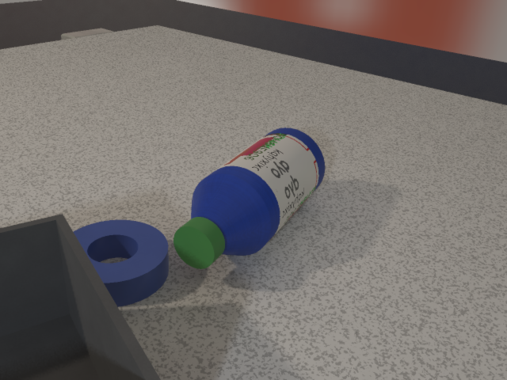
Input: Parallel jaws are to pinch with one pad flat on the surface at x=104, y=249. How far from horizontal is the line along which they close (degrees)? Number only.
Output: 0
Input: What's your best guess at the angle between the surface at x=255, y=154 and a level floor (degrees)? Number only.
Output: 5
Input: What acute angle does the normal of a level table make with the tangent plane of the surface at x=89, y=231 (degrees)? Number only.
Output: 90
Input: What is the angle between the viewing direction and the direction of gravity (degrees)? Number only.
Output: 62
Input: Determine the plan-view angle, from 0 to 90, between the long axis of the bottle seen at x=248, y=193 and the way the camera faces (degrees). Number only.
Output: 26
